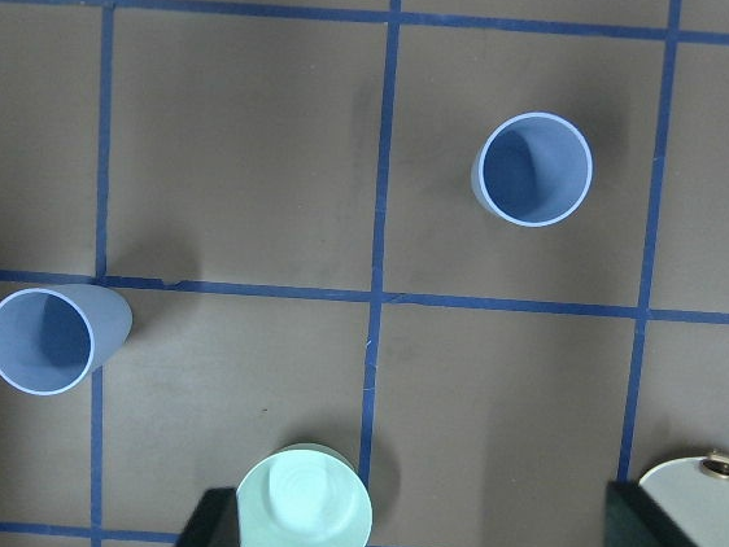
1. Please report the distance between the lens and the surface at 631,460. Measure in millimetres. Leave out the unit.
543
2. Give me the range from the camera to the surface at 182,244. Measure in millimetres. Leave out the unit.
530
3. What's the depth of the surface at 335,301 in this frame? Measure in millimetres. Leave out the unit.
532
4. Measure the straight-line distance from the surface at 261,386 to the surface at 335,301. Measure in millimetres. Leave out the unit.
103
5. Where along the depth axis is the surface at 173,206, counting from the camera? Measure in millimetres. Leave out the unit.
526
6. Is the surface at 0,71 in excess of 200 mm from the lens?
yes
